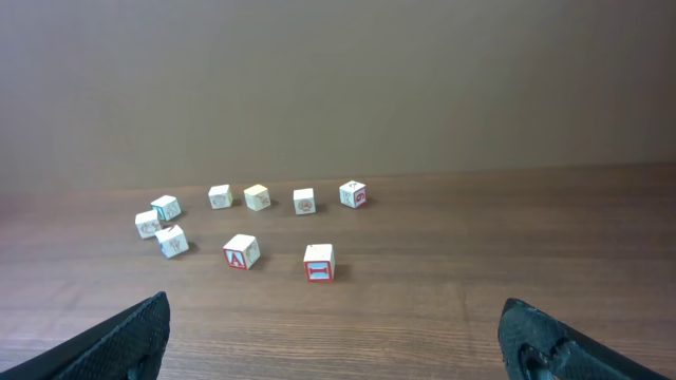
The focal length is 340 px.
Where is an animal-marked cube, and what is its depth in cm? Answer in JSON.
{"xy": [240, 249], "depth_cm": 40.7}
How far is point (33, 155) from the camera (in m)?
0.70
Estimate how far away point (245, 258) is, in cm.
41.1
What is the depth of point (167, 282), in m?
0.41
